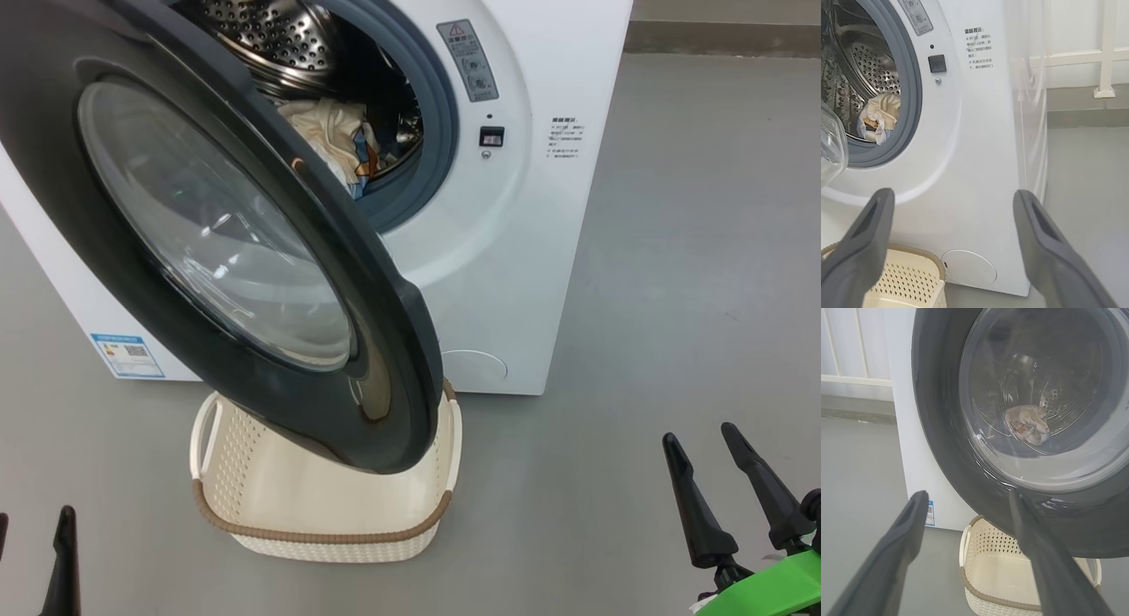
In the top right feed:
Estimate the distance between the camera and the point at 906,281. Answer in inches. 24.2 inches
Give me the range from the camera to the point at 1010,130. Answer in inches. 16.3 inches
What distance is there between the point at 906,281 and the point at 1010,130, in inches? 16.1 inches
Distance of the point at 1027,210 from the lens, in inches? 3.8 inches
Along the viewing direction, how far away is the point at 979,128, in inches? 16.6 inches
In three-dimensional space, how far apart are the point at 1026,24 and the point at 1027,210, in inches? 17.2 inches
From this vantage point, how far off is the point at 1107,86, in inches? 51.5 inches
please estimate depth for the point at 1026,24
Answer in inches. 18.7 inches
